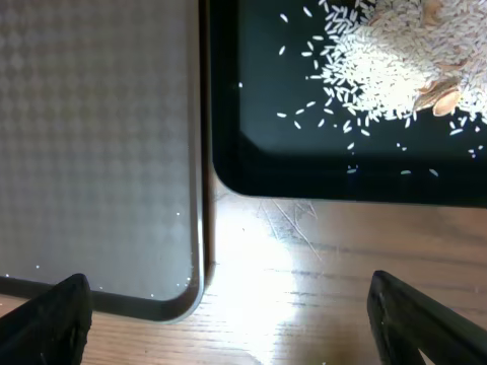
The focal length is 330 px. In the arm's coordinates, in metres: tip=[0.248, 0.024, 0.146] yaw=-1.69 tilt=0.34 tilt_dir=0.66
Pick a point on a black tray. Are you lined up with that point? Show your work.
Black tray: at (277, 160)
Going straight down, the gripper lands at: (268, 202)
Error right in the picture ~ 0.001 m
Error up in the picture ~ 0.021 m
Picture right, in the arm's axes = (cos(yaw), sin(yaw)) = (cos(-1.69), sin(-1.69)) = (-0.119, -0.993)
Picture up, in the arm's axes = (-sin(yaw), cos(yaw)) = (0.993, -0.119)
Move = error right * picture right + error up * picture up = 0.001 * (-0.119, -0.993) + 0.021 * (0.993, -0.119) = (0.021, -0.003) m
Target = tip + move = (0.248, 0.024) + (0.021, -0.003) = (0.269, 0.021) m
Length of the move = sqrt(0.021**2 + (-0.003)**2) = 0.021 m
Lined up (within 0.02 m)? 0.021 >= 0.02, so no
